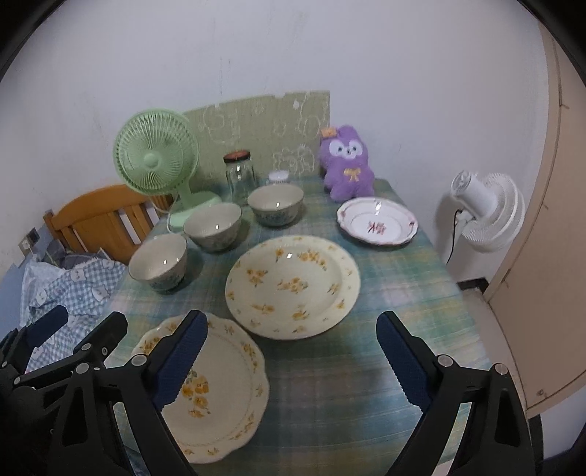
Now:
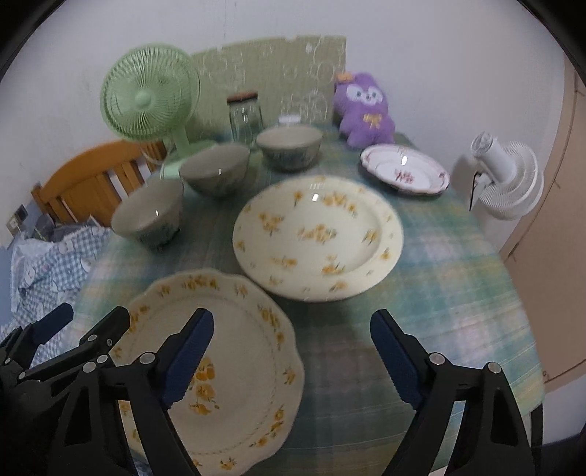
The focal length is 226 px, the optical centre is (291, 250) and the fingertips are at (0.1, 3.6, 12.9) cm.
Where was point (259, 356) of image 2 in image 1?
[240, 376]
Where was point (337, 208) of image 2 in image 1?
[311, 263]
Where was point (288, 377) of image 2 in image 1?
[259, 392]
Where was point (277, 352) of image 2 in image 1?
[253, 374]
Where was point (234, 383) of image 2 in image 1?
[222, 396]
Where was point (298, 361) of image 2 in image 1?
[266, 382]
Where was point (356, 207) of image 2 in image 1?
[326, 262]
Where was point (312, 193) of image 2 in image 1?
[291, 250]
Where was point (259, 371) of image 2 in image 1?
[240, 388]
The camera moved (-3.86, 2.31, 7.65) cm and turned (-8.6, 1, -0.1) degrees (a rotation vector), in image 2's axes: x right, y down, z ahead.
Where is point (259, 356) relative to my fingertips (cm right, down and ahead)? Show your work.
Same point in image 1: (240, 376)
Lens distortion: too large to triangulate
Depth ≈ 18.9 cm
Right of the camera ≈ -2.9 cm
Down from the camera ≈ 9.6 cm
Offset = (right, down, depth) - fingertips = (-2.9, 9.6, 18.9) - (0.1, 3.6, 12.9) = (-3.0, 6.0, 6.0) cm
Would closing now pinch that exact spot? no
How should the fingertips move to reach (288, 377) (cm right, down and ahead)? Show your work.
Same point in image 1: (259, 392)
Lens distortion: too large to triangulate
Depth ≈ 16.0 cm
Right of the camera ≈ -0.2 cm
Down from the camera ≈ 10.1 cm
Offset = (right, down, depth) - fingertips = (-0.2, 10.1, 16.0) - (0.1, 3.6, 12.9) = (-0.3, 6.5, 3.1) cm
Would closing now pinch that exact spot? no
